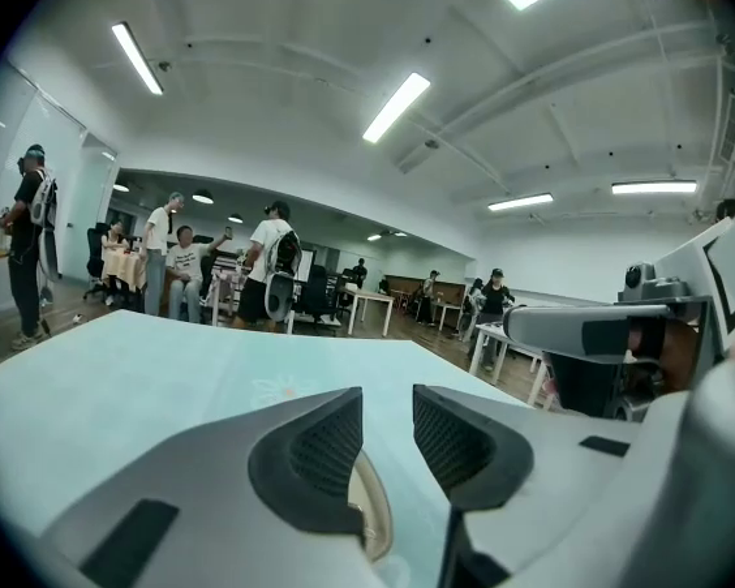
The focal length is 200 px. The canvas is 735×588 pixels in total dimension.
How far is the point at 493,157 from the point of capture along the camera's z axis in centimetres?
252.0

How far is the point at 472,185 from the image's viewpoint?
3525 mm

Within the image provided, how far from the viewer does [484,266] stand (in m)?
4.74

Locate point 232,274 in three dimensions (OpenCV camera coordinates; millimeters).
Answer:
(-1502, -214, 1981)

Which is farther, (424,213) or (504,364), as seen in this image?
(424,213)

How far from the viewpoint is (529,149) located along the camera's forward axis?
2000 mm

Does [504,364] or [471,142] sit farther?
[504,364]

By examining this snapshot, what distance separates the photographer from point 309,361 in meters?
0.53

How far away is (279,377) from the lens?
414 mm

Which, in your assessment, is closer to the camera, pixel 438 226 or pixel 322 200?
pixel 322 200

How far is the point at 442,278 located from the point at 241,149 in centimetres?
562.1

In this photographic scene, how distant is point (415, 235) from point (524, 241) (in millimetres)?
2715

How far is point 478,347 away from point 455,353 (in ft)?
4.46

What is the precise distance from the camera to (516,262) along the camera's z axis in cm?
397.1

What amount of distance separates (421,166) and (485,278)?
10.682 ft

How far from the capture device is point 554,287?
319.1 centimetres

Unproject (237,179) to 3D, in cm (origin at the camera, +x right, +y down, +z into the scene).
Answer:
(-212.1, -183.7, 264.1)

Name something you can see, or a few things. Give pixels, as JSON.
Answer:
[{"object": "case", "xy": [374, 514]}]
